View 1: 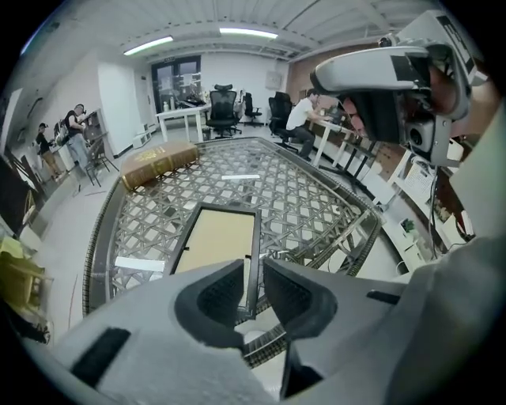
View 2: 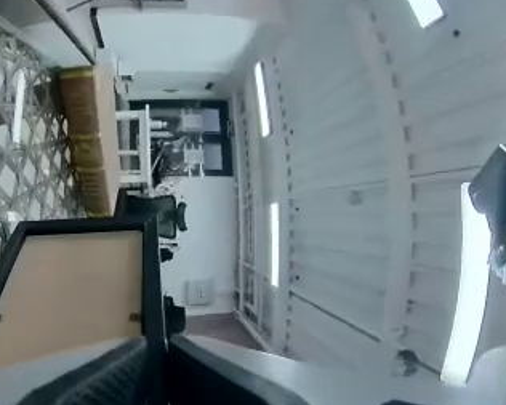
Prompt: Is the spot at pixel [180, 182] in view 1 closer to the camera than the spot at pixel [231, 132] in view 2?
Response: yes

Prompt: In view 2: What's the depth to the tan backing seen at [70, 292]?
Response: about 96 millimetres

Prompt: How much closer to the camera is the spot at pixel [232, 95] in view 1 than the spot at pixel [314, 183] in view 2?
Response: 1688 millimetres

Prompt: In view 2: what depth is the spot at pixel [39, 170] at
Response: about 179 millimetres

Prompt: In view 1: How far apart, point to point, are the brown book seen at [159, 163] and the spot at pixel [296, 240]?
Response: about 356 millimetres

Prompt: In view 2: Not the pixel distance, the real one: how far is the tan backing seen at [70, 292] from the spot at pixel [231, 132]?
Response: about 5249 millimetres

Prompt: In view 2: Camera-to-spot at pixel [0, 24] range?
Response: about 94 millimetres

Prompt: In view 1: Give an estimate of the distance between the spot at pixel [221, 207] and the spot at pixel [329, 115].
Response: about 2215 millimetres

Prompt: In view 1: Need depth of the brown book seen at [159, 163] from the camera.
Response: about 252 millimetres

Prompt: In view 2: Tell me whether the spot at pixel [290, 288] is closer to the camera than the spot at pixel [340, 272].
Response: no

